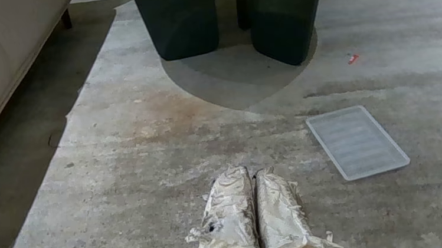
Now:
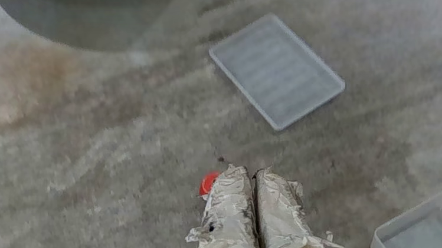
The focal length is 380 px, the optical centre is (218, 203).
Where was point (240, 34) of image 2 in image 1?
[332, 114]
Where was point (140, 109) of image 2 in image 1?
[243, 147]
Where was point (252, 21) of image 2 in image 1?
[344, 108]
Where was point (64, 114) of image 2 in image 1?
[187, 140]
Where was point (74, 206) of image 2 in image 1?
[175, 198]
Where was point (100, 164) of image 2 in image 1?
[203, 175]
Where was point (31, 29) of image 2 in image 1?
[180, 85]
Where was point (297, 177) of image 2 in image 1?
[355, 214]
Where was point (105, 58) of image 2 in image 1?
[227, 111]
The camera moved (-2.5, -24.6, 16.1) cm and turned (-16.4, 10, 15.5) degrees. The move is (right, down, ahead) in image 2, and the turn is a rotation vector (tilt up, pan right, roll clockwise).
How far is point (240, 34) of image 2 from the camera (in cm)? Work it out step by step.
In image 1: (332, 114)
Lens distortion: small
With the camera's turn undone = (332, 114) rotated by (16.4, -10, -15.5) degrees = (227, -29)
Disparity in y = -29 - 34 = -63 px
Pixels from centre = -29 - 203 = -232 px
Depth = (focal length * move down - pixels from centre * move ahead) / disparity = (380 * (-24.6) - (-232) * 16.1) / (-63) = (-9348 - (-3735.2)) / (-63) = -5612.8 / (-63) = 89.1 cm
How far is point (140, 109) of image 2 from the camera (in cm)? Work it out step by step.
In image 1: (243, 147)
Lens distortion: small
With the camera's turn undone = (243, 147) rotated by (16.4, -10, -15.5) degrees = (143, 32)
Disparity in y = 32 - 109 = -77 px
Pixels from centre = 32 - 203 = -171 px
Depth = (focal length * move down - pixels from centre * move ahead) / disparity = (380 * (-24.6) - (-171) * 16.1) / (-77) = (-9348 - (-2753.1)) / (-77) = -6594.9 / (-77) = 85.6 cm
